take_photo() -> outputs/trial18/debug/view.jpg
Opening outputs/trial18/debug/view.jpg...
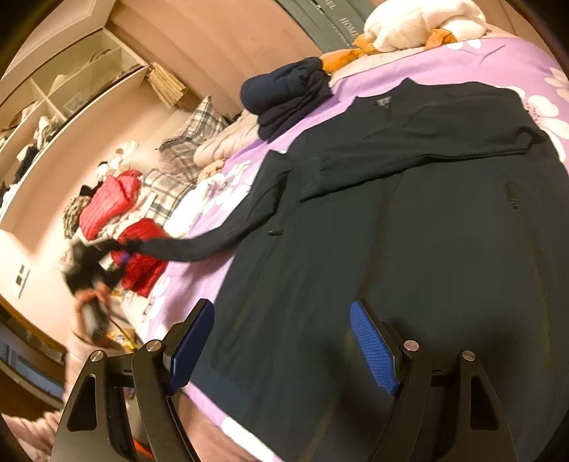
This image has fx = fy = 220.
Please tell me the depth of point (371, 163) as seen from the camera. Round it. Roughly 11 inches.
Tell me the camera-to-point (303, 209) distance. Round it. Roughly 12 inches from the viewpoint.
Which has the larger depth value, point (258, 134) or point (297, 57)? Point (297, 57) is further away.
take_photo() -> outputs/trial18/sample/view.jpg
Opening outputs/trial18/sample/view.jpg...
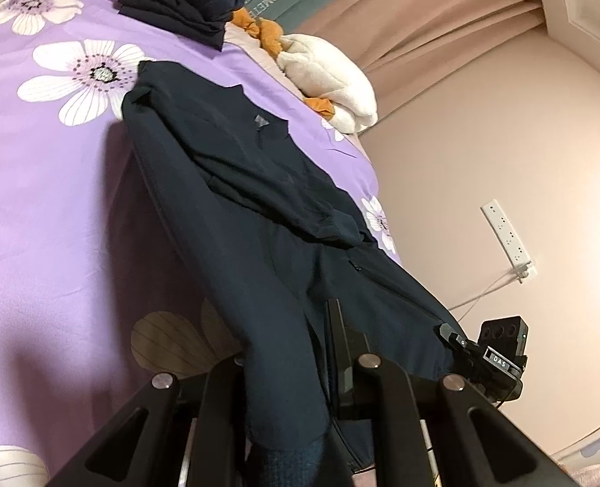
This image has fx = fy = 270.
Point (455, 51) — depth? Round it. I'd say 46 inches.
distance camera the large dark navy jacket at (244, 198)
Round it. I'd say 14 inches.
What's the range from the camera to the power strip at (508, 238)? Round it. Around 37 inches.
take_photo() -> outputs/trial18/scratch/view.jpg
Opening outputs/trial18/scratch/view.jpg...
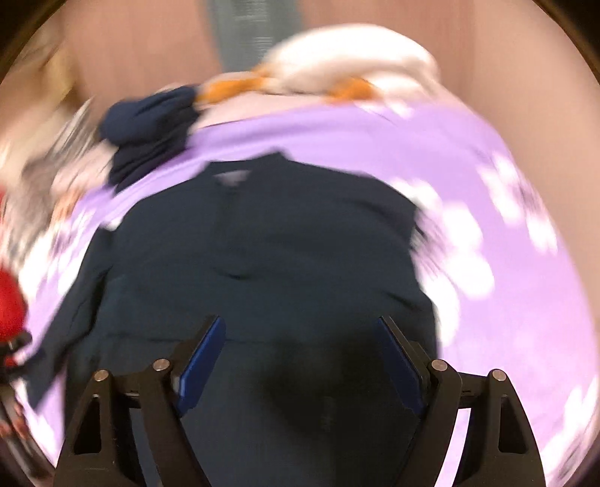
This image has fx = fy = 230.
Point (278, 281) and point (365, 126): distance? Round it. Around 17 inches.
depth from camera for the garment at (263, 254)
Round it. It's about 11 inches away.
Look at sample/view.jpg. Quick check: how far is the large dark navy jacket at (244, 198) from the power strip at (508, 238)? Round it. 45 inches or so.
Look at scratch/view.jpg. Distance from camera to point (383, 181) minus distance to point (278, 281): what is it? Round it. Approximately 4 inches.
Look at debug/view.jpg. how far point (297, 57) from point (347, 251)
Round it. Somewhere around 55 inches.
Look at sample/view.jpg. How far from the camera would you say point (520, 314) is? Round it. Point (520, 314) sits about 32 inches away.
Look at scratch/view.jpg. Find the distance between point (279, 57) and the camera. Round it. 19 inches.
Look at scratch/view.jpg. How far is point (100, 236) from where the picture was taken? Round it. Roughly 13 inches.
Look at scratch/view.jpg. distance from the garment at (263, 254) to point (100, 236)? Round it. It's about 14 inches.
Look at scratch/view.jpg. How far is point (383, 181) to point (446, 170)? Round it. Approximately 7 inches.
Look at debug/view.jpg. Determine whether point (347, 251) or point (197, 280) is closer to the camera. Point (347, 251) is closer to the camera.
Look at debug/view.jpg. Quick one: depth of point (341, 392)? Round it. Close to 5 inches.
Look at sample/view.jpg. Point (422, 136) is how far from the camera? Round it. The depth is 55 inches.
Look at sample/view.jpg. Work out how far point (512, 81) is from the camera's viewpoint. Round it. Around 41 inches.
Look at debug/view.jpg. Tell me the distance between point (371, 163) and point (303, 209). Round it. It's about 5 inches.
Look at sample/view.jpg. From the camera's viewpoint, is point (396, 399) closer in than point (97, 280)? yes
